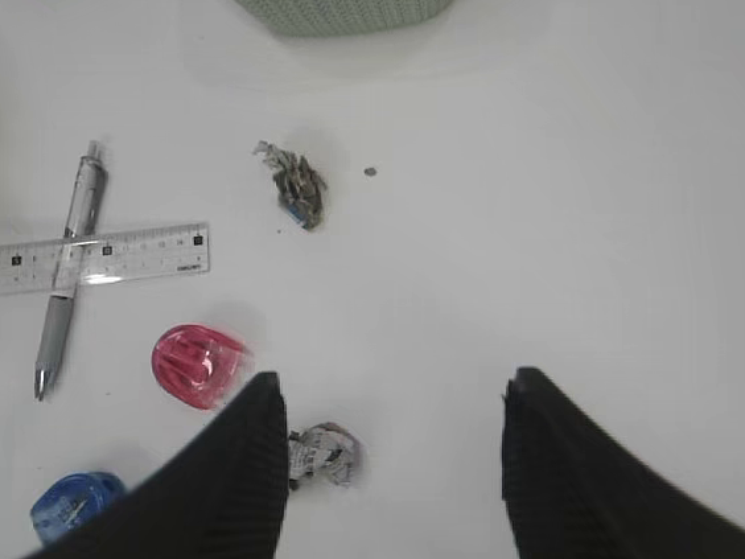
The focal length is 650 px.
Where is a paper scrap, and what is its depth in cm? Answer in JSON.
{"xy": [324, 453], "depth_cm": 29.0}
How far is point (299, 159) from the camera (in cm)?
36.6
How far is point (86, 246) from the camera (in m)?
0.364
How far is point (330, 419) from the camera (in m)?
0.324
